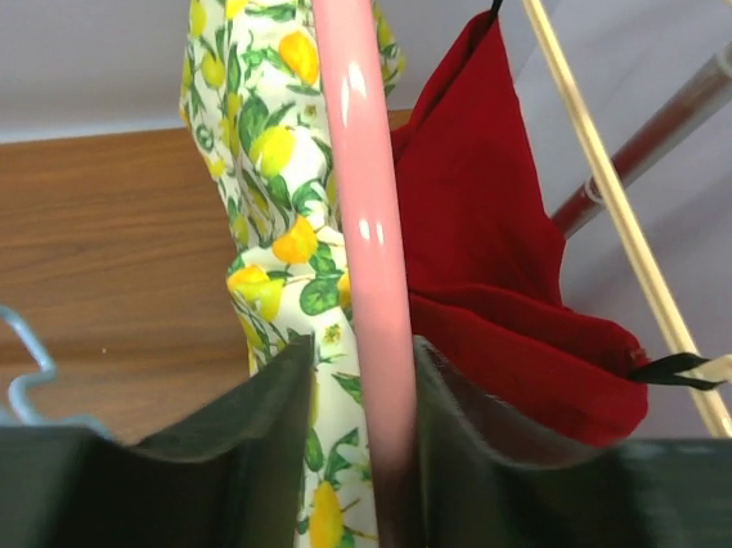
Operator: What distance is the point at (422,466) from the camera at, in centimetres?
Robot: 11.3 centimetres
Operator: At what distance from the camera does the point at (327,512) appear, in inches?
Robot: 6.2 inches
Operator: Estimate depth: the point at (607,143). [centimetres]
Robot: 50.2 centimetres
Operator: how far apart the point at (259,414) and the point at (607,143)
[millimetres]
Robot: 512 millimetres
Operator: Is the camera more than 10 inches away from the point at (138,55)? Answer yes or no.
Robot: Yes
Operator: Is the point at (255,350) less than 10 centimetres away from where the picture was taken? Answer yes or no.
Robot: No
